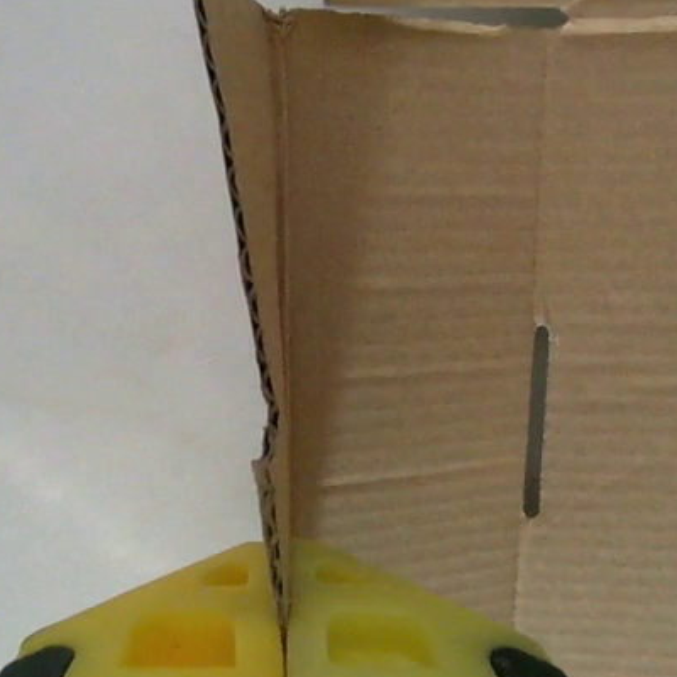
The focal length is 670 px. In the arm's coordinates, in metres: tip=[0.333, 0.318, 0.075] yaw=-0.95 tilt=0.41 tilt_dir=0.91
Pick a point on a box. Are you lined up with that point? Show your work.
Box: at (530, 244)
Spot straight below the gripper: (311, 470)
Offset right in the picture ≈ 0.046 m
Offset up in the picture ≈ 0.049 m
Picture right, in the arm's axes = (cos(yaw), sin(yaw)) = (cos(-0.95), sin(-0.95)) = (0.582, -0.813)
Picture up, in the arm's axes = (-sin(yaw), cos(yaw)) = (0.813, 0.582)
Move = offset right × picture right + offset up × picture up = 0.046 × (0.582, -0.813) + 0.049 × (0.813, 0.582) = (0.067, -0.009) m
Target = tip + move = (0.333, 0.318) + (0.067, -0.009) = (0.400, 0.309) m
Distance to move = √(0.067² + (-0.009)²) = 0.068 m
Lined up (within 0.02 m)? 0.068 ≥ 0.02, so no
